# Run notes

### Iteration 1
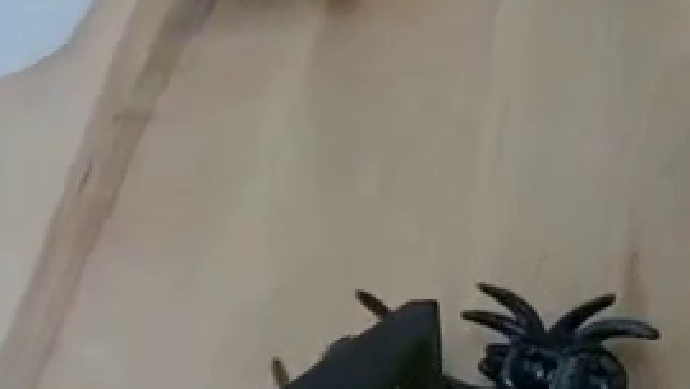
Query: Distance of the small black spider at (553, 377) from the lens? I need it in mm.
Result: Approx. 121 millimeters
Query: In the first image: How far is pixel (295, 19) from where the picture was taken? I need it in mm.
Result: Approx. 201 millimeters

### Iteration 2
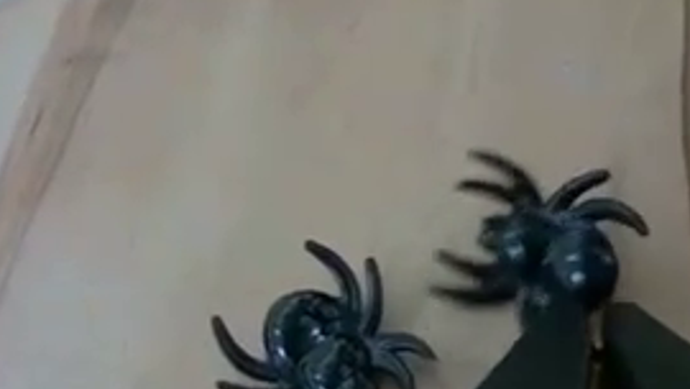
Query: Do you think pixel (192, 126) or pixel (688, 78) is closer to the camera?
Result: Pixel (688, 78)
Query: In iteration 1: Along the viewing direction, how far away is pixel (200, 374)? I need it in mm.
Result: Approx. 148 millimeters
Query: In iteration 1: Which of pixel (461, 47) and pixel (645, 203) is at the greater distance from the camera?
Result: Pixel (461, 47)
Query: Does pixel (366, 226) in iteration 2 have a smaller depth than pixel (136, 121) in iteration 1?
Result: Yes
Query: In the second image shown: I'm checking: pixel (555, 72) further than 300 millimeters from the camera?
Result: No
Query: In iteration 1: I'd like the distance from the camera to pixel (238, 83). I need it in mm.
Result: Approx. 193 millimeters
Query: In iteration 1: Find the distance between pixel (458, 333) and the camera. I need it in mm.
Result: Approx. 134 millimeters
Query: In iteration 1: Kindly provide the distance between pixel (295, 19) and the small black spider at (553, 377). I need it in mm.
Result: Approx. 113 millimeters
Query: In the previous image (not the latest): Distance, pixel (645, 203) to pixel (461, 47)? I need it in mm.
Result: Approx. 58 millimeters
